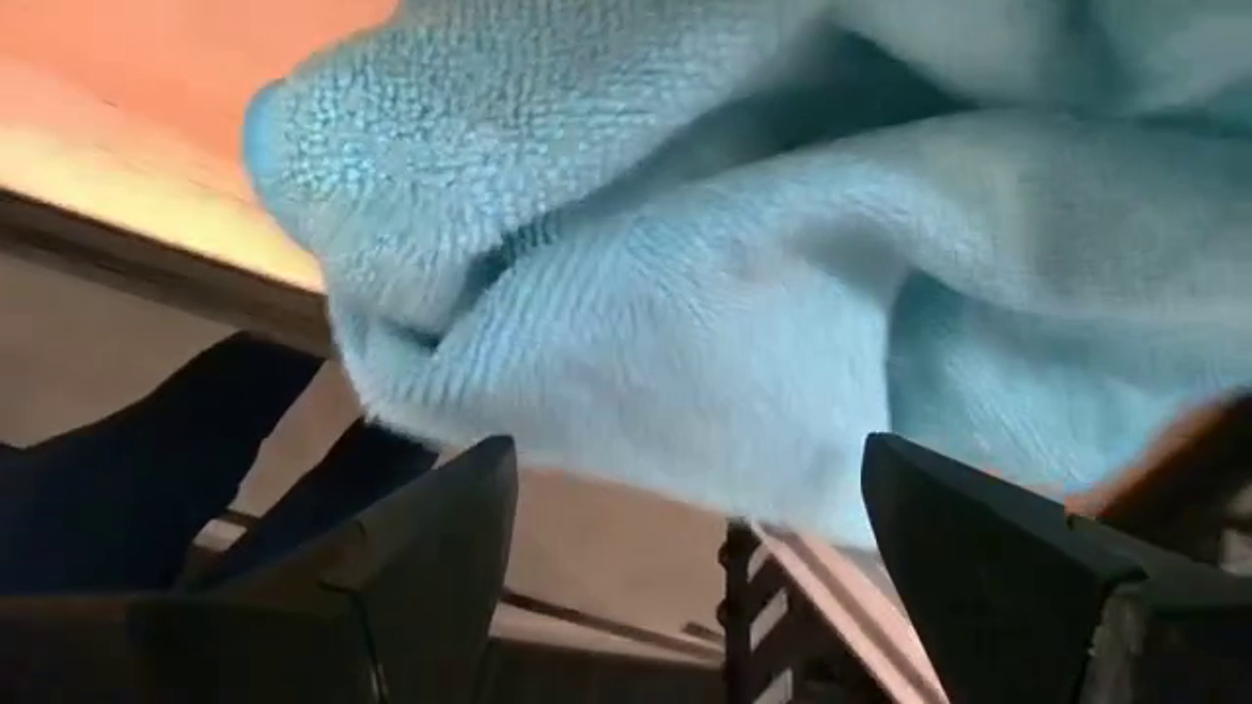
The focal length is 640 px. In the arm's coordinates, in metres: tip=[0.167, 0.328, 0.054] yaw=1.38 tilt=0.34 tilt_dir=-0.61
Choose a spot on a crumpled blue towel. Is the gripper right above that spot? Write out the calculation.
Crumpled blue towel: at (785, 255)
Spot straight below the gripper: (701, 401)
Gap right in the image ≈ 0.012 m
Gap up in the image ≈ 0.026 m
Image right, in the arm's axes = (cos(yaw), sin(yaw)) = (cos(1.38), sin(1.38)) = (0.190, 0.982)
Image up, in the arm's axes = (-sin(yaw), cos(yaw)) = (-0.982, 0.190)
Move = gap right * image right + gap up * image up = 0.012 * (0.190, 0.982) + 0.026 * (-0.982, 0.190) = (-0.023, 0.017) m
New position = tip + move = (0.167, 0.328) + (-0.023, 0.017) = (0.144, 0.345) m
Distance to move = sqrt((-0.023)^2 + 0.017^2) = 0.029 m
Lined up (within 0.02 m)? 0.029 >= 0.02, so no
